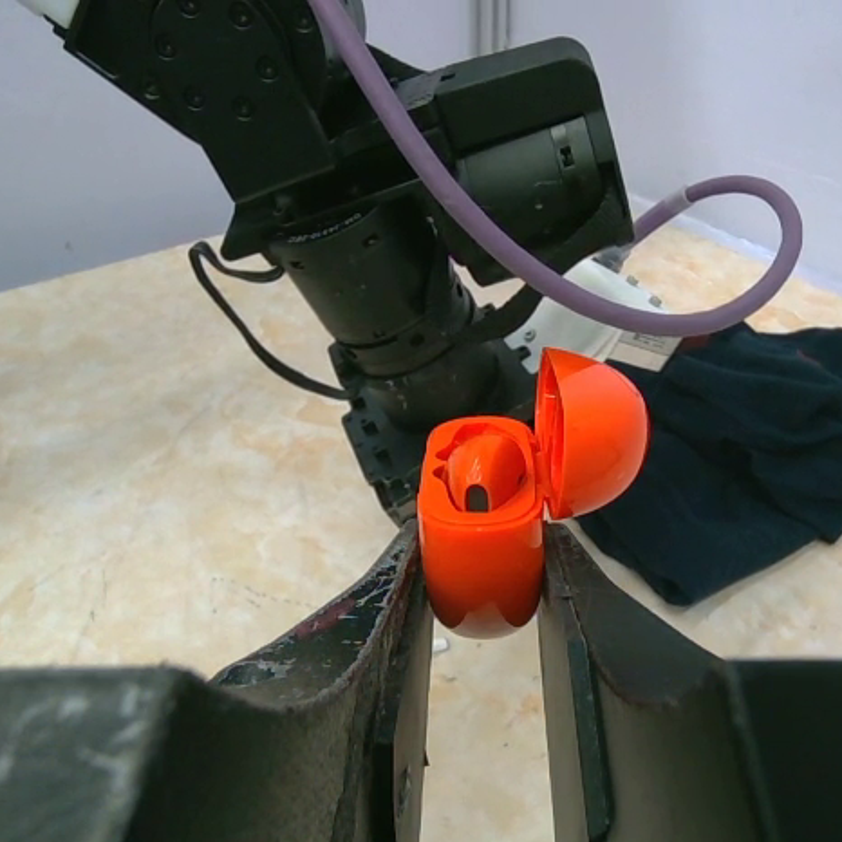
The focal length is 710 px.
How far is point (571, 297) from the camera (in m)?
0.206
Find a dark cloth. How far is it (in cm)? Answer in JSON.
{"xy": [785, 434], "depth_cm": 38.7}
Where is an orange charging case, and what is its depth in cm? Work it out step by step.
Location: (495, 474)
Endpoints: (428, 596), (602, 363)
Size in the image = √((602 - 428)² + (596 - 363)²) = 291 px
Real size ≈ 4.8 cm
Depth = focal length × real size / size in the image = 710 × 4.8 / 291 = 11.7 cm
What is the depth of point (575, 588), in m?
0.105
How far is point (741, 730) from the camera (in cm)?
3.8
